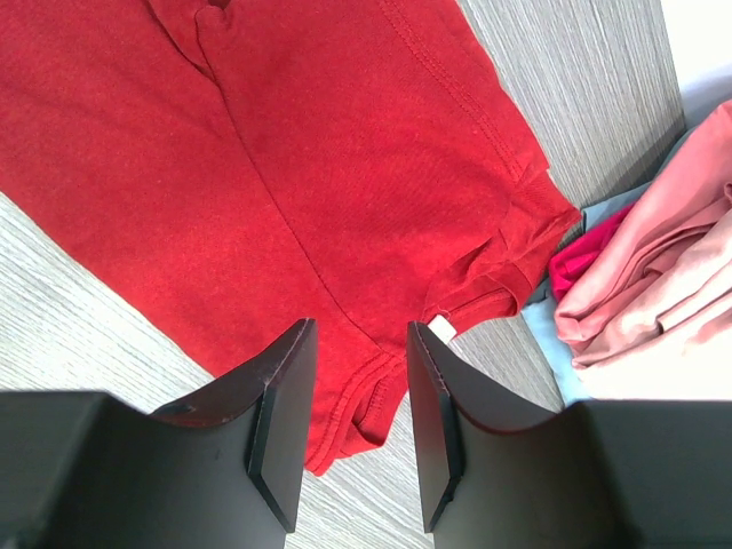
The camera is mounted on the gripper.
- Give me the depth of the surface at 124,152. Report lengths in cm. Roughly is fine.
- 21cm.
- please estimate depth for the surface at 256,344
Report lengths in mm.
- 269mm.
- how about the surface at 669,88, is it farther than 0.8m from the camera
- No.
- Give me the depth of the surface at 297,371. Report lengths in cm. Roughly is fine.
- 10cm.
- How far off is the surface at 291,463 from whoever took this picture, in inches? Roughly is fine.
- 4in.
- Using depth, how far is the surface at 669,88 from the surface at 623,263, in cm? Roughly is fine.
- 15cm.
